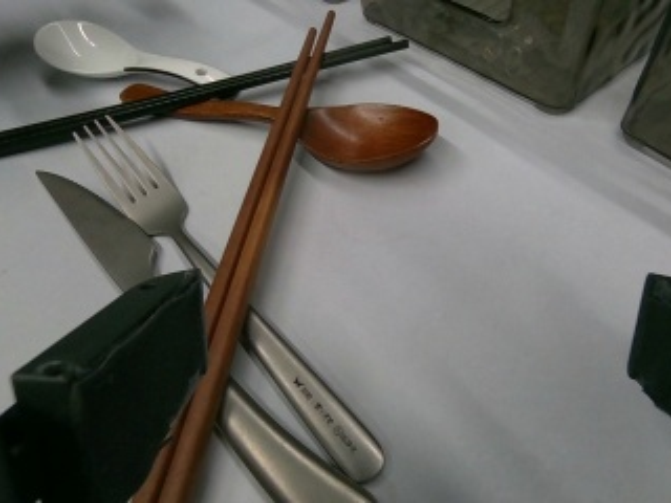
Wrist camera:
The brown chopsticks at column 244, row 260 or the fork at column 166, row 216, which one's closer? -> the brown chopsticks
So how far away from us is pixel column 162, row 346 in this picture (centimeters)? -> ~7.2 cm
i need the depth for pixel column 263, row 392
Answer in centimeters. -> ~14.8 cm
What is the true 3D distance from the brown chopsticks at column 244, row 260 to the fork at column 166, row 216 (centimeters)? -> ~5.8 cm
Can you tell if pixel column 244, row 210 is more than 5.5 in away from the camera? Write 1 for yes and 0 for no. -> 1
